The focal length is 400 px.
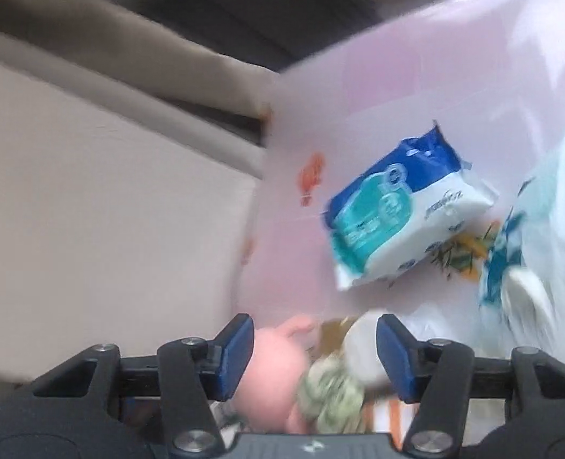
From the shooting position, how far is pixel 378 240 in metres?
0.277

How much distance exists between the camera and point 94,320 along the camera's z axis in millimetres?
348

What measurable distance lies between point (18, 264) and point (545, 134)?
1.434ft

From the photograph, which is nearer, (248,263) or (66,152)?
(66,152)

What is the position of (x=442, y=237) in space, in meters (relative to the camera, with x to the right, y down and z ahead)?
(0.112, 0.005, 0.266)

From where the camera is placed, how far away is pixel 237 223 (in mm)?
473

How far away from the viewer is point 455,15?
31.1 cm

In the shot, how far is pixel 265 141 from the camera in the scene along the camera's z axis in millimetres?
485

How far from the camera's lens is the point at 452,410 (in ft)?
0.205

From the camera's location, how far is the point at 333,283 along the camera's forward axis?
0.349m

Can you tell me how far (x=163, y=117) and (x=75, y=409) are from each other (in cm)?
39.4

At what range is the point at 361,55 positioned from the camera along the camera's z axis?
1.296 feet

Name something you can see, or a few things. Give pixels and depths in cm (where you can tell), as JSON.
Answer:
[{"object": "pink patterned tablecloth", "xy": [415, 78], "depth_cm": 33.2}, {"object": "pink plush toy", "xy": [270, 374]}, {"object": "white board", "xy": [39, 202], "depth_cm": 32.0}]

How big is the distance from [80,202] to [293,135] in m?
0.241

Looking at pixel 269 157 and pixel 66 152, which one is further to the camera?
pixel 269 157

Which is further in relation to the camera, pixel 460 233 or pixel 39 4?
pixel 39 4

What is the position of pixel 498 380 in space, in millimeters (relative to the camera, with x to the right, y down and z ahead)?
(46, 33, 73)

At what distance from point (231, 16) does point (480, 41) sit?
44.3 centimetres
